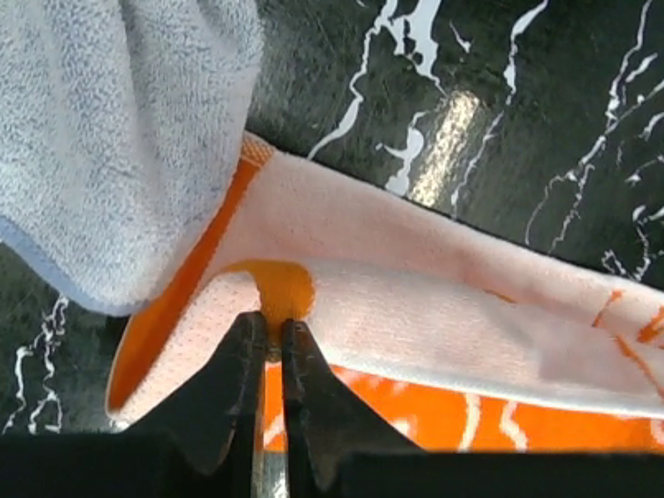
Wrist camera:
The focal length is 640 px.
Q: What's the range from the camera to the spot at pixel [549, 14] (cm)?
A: 21 centimetres.
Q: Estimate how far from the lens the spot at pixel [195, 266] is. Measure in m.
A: 0.20 metres.
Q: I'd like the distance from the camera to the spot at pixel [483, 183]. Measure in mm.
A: 232 millimetres.
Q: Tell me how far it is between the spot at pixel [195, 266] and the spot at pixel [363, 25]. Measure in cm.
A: 9 centimetres.
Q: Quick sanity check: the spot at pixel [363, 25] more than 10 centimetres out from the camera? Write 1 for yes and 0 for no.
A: 1
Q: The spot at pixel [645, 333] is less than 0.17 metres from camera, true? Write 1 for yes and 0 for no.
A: 0
